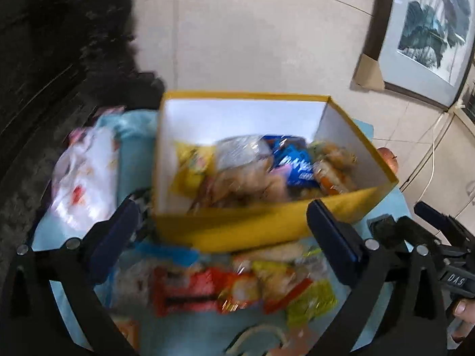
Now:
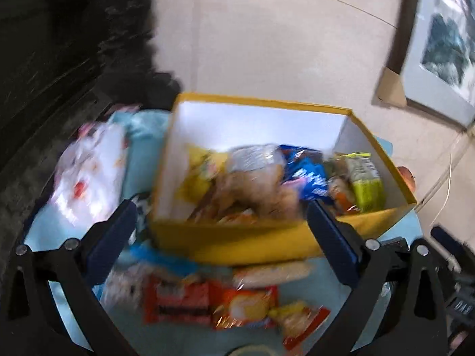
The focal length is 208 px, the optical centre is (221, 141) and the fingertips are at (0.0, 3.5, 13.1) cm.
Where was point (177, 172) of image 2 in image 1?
[169, 168]
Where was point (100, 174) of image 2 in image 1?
[95, 177]
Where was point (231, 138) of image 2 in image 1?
[217, 131]
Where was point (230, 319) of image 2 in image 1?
[233, 301]
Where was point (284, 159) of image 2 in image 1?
[269, 149]
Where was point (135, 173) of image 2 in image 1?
[128, 173]
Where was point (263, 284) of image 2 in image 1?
[261, 267]
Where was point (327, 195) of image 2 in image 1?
[312, 178]
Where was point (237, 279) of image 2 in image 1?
[237, 263]
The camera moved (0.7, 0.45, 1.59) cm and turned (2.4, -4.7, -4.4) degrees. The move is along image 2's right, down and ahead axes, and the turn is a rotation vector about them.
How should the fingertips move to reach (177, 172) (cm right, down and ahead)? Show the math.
Match in image 1: (169, 168)
Lens distortion: small
Without the rotation = (169, 168) rotated by (-2.4, 4.7, 4.4) degrees = (184, 173)
Disparity in x = 184 - 177 = 7 px, too small to triangulate
Estimated depth ~ 29.4 cm
Right of the camera = (x - centre x) * depth / focal length = (177 - 221) * 29.4 / 208 = -6.2 cm
Down from the camera = (y - centre y) * depth / focal length = (172 - 141) * 29.4 / 208 = 4.4 cm
From the fingertips = (right, down, depth) - fingertips = (-6.2, 4.4, 29.4) - (0.0, 3.5, 13.1) = (-6.2, 0.9, 16.3) cm
Between the fingers? no
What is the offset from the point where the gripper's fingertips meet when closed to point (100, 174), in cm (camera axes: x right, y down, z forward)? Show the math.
Match in image 1: (95, 177)
Lens distortion: too large to triangulate
Estimated depth ~ 26.4 cm
Right of the camera ~ -17.5 cm
Down from the camera ~ 4.7 cm
From the fingertips = (right, down, depth) - fingertips = (-17.5, 4.7, 26.4) - (0.0, 3.5, 13.1) = (-17.5, 1.2, 13.3) cm
Between the fingers? no
